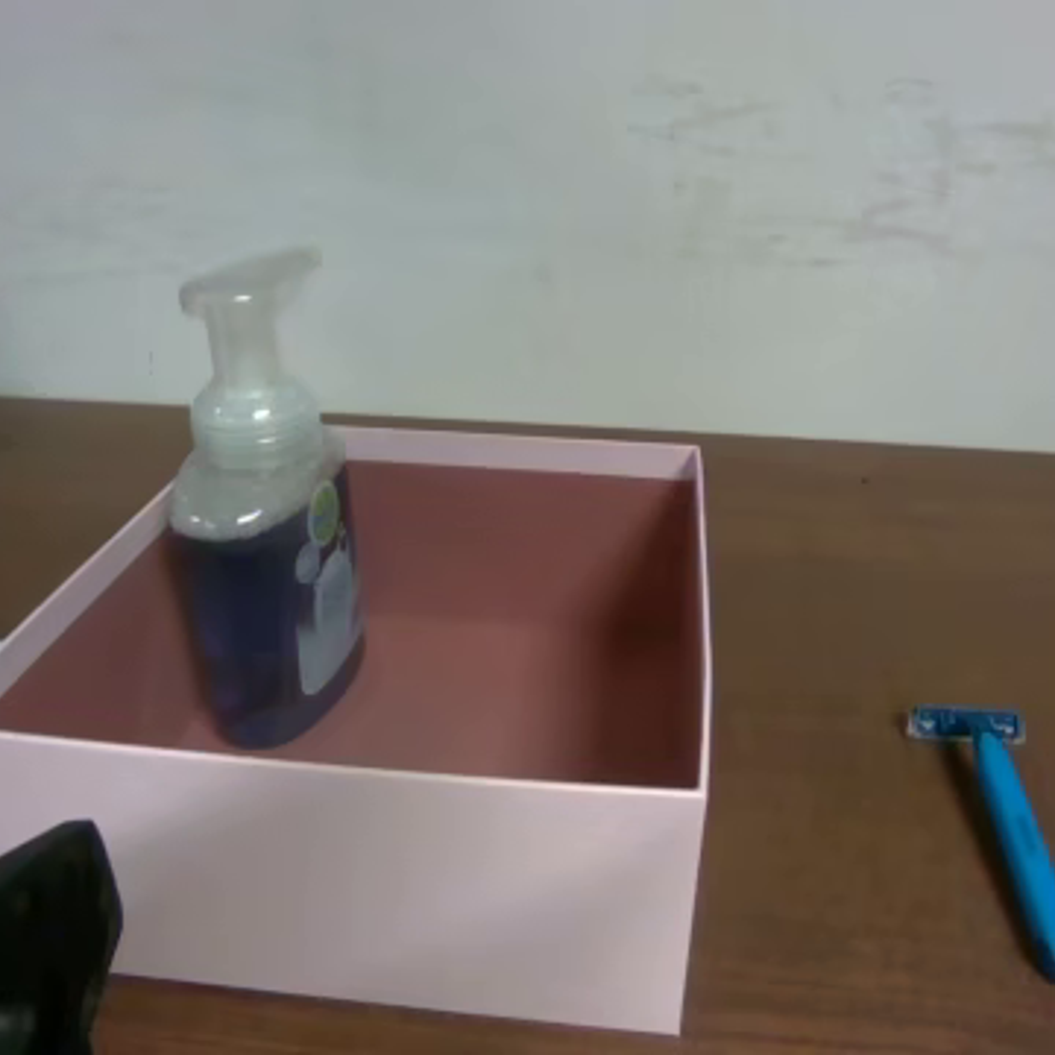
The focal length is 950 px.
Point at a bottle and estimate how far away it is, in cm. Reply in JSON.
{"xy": [265, 496], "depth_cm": 31.3}
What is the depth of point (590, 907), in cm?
23.3
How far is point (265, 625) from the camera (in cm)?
33.1
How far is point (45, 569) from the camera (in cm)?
47.0
